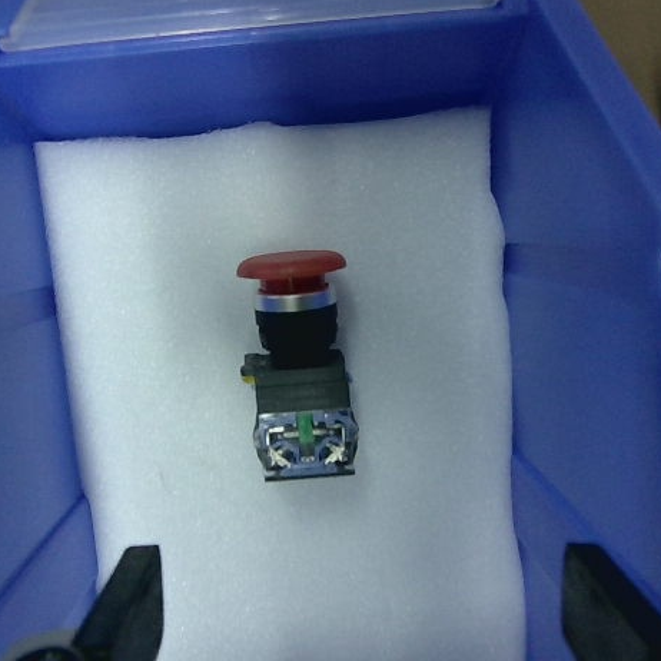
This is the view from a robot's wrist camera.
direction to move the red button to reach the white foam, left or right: right
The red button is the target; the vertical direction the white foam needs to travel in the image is up.
